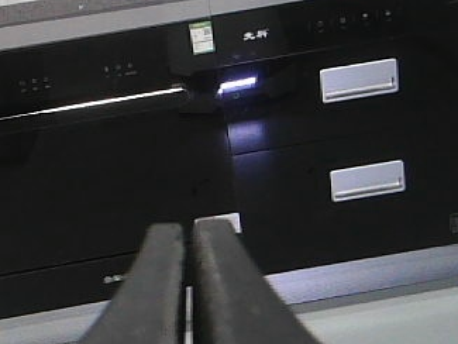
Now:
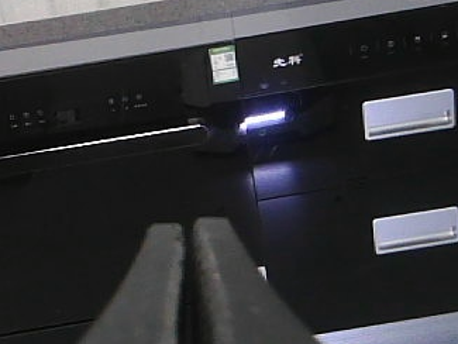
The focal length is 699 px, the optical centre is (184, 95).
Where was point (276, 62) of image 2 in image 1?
[247, 36]
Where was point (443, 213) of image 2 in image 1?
[389, 166]
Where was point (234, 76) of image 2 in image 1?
[211, 48]
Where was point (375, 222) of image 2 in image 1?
[332, 173]
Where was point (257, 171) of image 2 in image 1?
[231, 129]
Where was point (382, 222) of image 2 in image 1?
[338, 173]
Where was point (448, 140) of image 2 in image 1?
[393, 102]
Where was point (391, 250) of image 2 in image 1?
[346, 198]
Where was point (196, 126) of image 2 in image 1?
[179, 89]
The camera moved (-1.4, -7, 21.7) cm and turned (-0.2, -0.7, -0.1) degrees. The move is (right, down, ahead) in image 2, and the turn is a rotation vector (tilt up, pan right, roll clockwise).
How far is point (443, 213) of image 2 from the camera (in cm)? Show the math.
In image 1: (389, 166)
Lens distortion: small
With the camera's turn undone = (389, 166) rotated by (0.2, 0.7, 0.1) degrees = (398, 164)
Disparity in y = 164 - 213 = -49 px
Pixels from centre = 164 - 95 = 69 px
Depth = (focal length * move down - pixels from centre * move ahead) / disparity = (699 * (-7) - 69 * 21.7) / (-49) = (-4893 - 1497.3) / (-49) = -6390.3 / (-49) = 130.4 cm
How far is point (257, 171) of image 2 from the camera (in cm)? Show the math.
In image 1: (231, 129)
Lens distortion: small
With the camera's turn undone = (231, 129) rotated by (0.2, 0.7, 0.1) degrees = (240, 127)
Disparity in y = 127 - 171 = -44 px
Pixels from centre = 127 - 95 = 32 px
Depth = (focal length * move down - pixels from centre * move ahead) / disparity = (699 * (-7) - 32 * 21.7) / (-44) = (-4893 - 694.4) / (-44) = -5587.4 / (-44) = 127.0 cm
